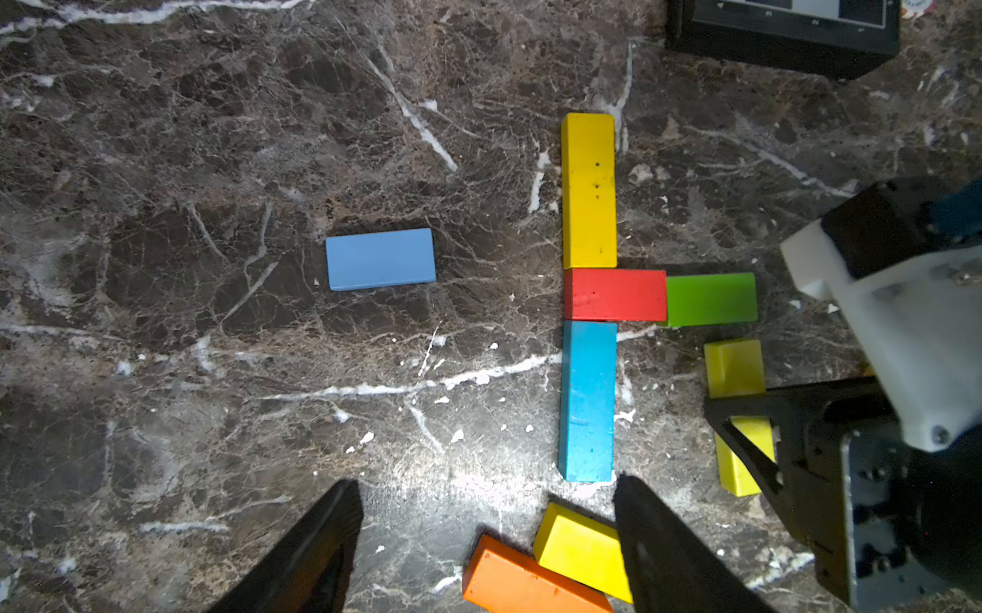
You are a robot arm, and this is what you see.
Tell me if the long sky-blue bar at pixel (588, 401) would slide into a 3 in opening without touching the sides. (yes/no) Yes.
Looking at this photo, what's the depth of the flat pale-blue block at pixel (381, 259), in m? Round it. Roughly 0.20 m.
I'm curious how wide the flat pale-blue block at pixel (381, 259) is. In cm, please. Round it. Roughly 3 cm.
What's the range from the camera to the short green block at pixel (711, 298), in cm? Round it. Roughly 21 cm.
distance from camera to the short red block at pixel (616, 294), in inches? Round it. Roughly 8 in.
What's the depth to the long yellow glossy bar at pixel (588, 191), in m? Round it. Roughly 0.21 m.
